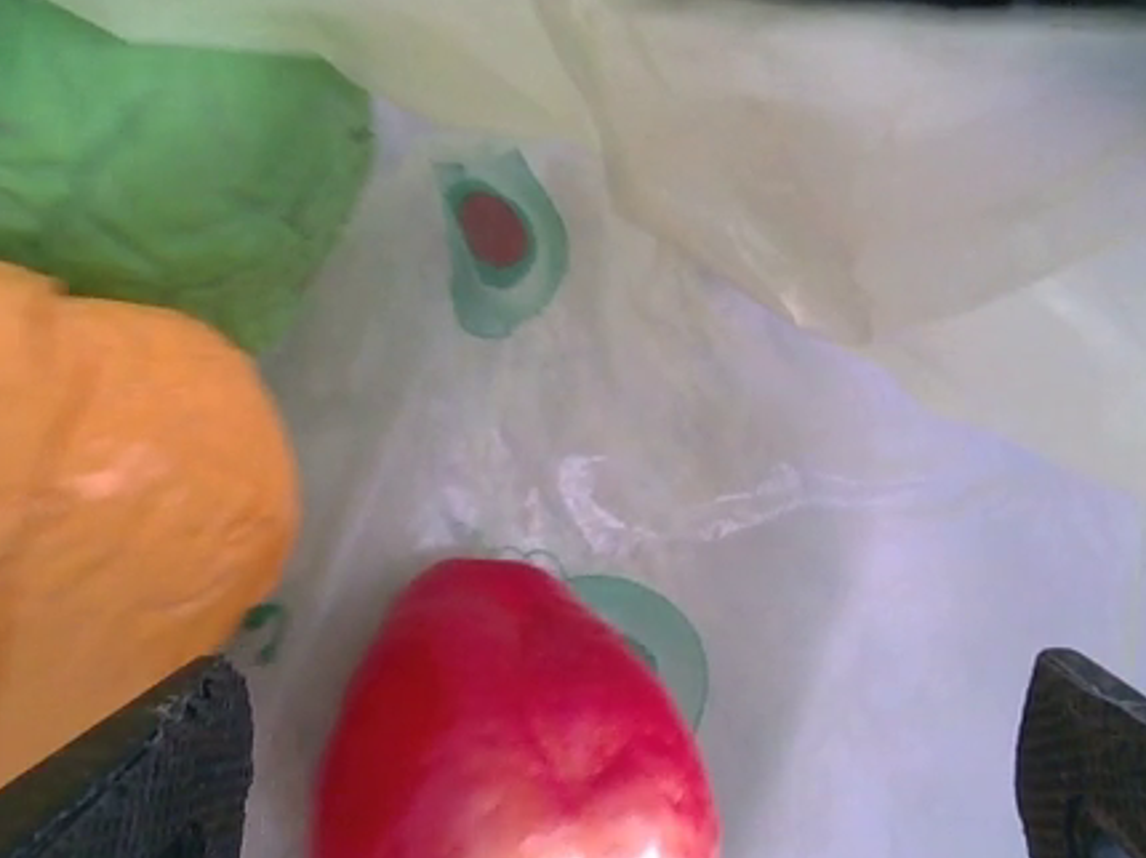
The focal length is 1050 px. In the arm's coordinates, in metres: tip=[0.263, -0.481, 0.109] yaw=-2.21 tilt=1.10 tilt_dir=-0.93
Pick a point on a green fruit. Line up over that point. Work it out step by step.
Green fruit: pixel (131, 161)
Where the gripper would land: (421, 792)
Offset right in the picture ≈ -0.054 m
Offset up in the picture ≈ 0.072 m
Picture right, in the arm's axes = (cos(yaw), sin(yaw)) = (cos(-2.21), sin(-2.21)) = (-0.597, -0.803)
Picture up, in the arm's axes = (-sin(yaw), cos(yaw)) = (0.803, -0.597)
Move = offset right * picture right + offset up * picture up = -0.054 * (-0.597, -0.803) + 0.072 * (0.803, -0.597) = (0.090, 0.000) m
New position = tip + move = (0.263, -0.481) + (0.090, 0.000) = (0.353, -0.481) m
Length of the move = sqrt(0.090^2 + 0.000^2) = 0.090 m
Lined up before the move (within 0.02 m)? 0.090 >= 0.02, so no
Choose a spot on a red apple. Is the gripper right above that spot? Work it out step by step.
Red apple: pixel (510, 795)
Where the gripper would land: (421, 792)
Offset right in the picture ≈ 0.011 m
Offset up in the picture ≈ -0.001 m
Picture right, in the arm's axes = (cos(yaw), sin(yaw)) = (cos(-2.21), sin(-2.21)) = (-0.597, -0.803)
Picture up, in the arm's axes = (-sin(yaw), cos(yaw)) = (0.803, -0.597)
Move = offset right * picture right + offset up * picture up = 0.011 * (-0.597, -0.803) + (-0.001) * (0.803, -0.597) = (-0.007, -0.008) m
New position = tip + move = (0.263, -0.481) + (-0.007, -0.008) = (0.256, -0.489) m
Length of the move = sqrt((-0.007)^2 + (-0.008)^2) = 0.011 m
Lined up (within 0.02 m)? 0.011 < 0.02, so yes
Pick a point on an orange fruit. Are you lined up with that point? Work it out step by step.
Orange fruit: pixel (11, 507)
Where the gripper would land: (421, 792)
Offset right in the picture ≈ -0.056 m
Offset up in the picture ≈ 0.024 m
Picture right, in the arm's axes = (cos(yaw), sin(yaw)) = (cos(-2.21), sin(-2.21)) = (-0.597, -0.803)
Picture up, in the arm's axes = (-sin(yaw), cos(yaw)) = (0.803, -0.597)
Move = offset right * picture right + offset up * picture up = -0.056 * (-0.597, -0.803) + 0.024 * (0.803, -0.597) = (0.053, 0.031) m
New position = tip + move = (0.263, -0.481) + (0.053, 0.031) = (0.316, -0.450) m
Length of the move = sqrt(0.053^2 + 0.031^2) = 0.061 m
Lined up (within 0.02 m)? 0.061 >= 0.02, so no
